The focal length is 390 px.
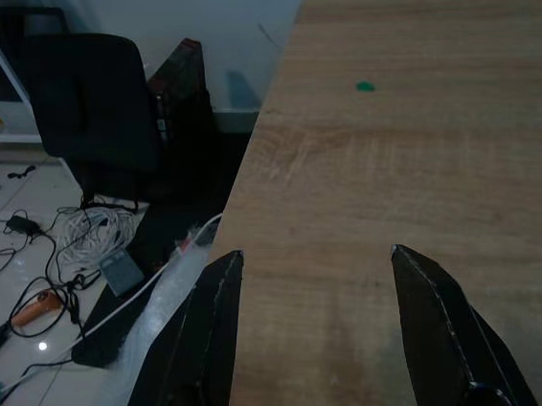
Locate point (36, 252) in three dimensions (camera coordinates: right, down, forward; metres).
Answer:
(-0.628, 0.133, 1.068)

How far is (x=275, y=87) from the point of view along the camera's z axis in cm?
30.8

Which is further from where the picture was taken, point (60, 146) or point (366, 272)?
point (60, 146)

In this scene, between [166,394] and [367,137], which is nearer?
[166,394]

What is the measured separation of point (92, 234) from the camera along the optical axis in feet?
3.538

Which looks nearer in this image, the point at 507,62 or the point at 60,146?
the point at 507,62

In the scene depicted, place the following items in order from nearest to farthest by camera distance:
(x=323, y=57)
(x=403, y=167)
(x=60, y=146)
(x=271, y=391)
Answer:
(x=271, y=391)
(x=403, y=167)
(x=323, y=57)
(x=60, y=146)

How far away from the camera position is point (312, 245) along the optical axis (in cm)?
20.1

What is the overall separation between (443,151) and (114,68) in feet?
2.743

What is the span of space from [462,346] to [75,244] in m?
1.144

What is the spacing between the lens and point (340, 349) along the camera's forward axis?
0.531 feet

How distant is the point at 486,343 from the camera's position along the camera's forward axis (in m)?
0.069

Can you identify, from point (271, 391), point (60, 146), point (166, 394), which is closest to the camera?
point (166, 394)

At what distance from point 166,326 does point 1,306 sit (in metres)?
1.112

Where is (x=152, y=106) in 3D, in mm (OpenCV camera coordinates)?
(-269, -219, 906)

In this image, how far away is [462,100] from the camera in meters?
0.263

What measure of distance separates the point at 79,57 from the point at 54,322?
2.005 feet

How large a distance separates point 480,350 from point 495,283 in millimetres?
119

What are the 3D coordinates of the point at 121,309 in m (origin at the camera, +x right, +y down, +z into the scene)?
(-0.347, 0.248, 0.913)

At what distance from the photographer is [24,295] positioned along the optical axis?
38.58 inches

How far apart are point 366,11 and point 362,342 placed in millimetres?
324

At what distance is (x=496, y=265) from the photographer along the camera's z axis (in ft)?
0.570

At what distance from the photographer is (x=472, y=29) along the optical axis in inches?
12.75
